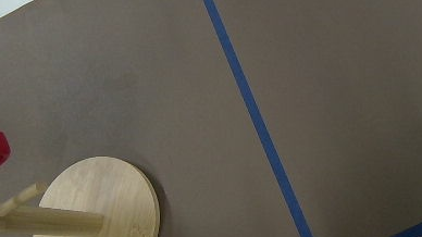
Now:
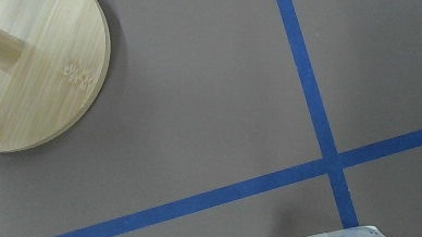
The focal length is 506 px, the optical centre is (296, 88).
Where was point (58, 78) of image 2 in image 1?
out of view
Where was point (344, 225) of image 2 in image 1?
out of view
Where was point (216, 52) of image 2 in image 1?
[230, 202]
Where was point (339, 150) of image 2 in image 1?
out of view
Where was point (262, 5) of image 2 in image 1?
[258, 162]
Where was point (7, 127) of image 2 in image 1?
out of view
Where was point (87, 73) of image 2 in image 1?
[146, 232]
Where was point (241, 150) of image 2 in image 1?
out of view
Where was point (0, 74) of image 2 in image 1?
out of view
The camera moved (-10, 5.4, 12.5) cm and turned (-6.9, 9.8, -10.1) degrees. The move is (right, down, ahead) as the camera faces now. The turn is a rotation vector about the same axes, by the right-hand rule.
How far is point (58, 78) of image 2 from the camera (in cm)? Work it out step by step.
Match in image 1: out of view, so can't triangulate
Depth ≈ 32.3 cm
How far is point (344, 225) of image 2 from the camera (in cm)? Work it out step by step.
Match in image 1: out of view, so can't triangulate
Depth ≈ 31.8 cm
